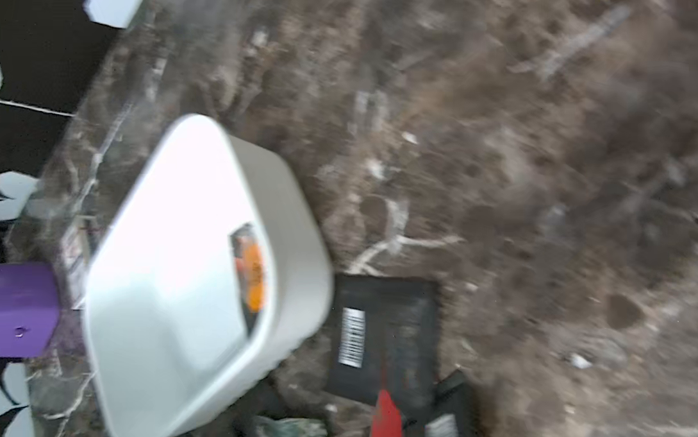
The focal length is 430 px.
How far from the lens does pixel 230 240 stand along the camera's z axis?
38.2 cm

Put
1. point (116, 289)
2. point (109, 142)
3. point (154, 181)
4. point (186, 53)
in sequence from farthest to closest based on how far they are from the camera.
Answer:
point (109, 142)
point (186, 53)
point (116, 289)
point (154, 181)

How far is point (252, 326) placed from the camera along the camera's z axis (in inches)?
13.96

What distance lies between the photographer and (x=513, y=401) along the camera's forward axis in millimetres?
211

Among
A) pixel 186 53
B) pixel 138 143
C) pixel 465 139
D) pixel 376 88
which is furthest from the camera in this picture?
pixel 138 143

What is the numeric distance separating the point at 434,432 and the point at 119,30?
0.553 m

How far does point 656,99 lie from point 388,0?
6.89 inches

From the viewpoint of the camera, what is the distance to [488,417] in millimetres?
220

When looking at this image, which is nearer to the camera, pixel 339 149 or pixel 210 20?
pixel 339 149

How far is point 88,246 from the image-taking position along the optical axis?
1.806ft

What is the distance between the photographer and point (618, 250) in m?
0.185

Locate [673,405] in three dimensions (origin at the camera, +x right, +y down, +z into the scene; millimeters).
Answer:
(143, 76, 163)

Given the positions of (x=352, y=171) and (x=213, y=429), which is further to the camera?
(x=213, y=429)

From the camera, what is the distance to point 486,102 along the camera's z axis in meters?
0.239

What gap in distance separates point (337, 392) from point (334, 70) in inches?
8.23

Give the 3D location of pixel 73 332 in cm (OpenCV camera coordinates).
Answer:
(-34.6, 14.0, 60.1)

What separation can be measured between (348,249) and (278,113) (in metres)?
0.124

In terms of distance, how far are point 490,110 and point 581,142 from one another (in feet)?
0.175

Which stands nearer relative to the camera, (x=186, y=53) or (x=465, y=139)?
(x=465, y=139)

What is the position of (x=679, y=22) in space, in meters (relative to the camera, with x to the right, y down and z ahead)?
(0.146, -0.081, 0.179)

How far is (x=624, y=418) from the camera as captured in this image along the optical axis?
175 mm

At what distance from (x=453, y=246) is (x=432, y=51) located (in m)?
0.110

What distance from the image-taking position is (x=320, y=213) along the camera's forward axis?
31.8 cm
